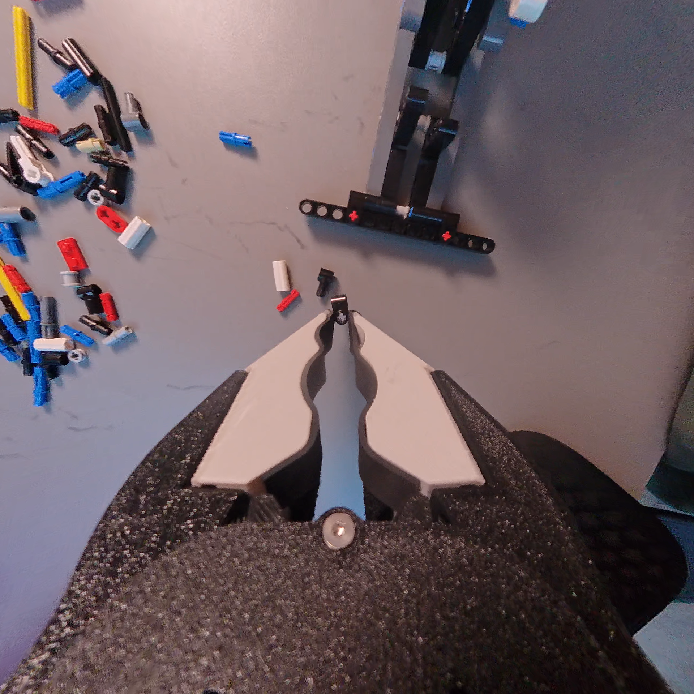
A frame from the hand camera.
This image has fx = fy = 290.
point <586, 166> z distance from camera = 0.156 metres
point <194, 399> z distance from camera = 0.178 metres
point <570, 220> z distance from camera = 0.162 metres
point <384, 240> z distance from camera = 0.162 metres
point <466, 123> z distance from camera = 0.151 metres
